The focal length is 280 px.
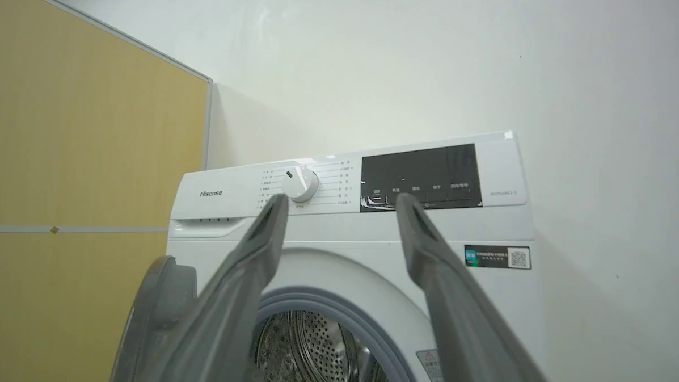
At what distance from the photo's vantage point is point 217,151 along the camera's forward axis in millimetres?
1170

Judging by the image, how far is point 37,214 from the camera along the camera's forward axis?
732mm

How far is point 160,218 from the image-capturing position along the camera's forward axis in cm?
103.5

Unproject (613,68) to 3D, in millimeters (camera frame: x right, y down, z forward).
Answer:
(678, -303, 652)

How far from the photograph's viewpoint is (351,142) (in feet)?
3.04

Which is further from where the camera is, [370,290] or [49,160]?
[49,160]

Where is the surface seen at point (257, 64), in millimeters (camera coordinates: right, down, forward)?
(-336, -515, 1122)

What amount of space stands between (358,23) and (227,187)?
2.563 ft

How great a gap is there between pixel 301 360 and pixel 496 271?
0.33 meters

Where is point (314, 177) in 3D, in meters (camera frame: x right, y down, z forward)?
(-0.040, -0.022, 0.441)

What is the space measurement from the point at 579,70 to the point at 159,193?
1.38m

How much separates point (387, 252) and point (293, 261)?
16.3 centimetres

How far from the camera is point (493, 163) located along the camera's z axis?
340 mm

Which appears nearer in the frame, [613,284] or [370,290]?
[370,290]

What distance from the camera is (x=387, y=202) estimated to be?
388 millimetres

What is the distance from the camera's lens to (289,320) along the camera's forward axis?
457 millimetres

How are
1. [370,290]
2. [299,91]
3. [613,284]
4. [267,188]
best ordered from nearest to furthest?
[370,290], [267,188], [613,284], [299,91]

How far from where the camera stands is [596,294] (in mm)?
642

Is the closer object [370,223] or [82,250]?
[370,223]

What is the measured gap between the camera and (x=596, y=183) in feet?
2.14

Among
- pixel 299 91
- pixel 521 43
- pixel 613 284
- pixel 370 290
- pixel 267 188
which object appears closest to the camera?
pixel 370 290

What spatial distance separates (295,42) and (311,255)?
92.4 cm
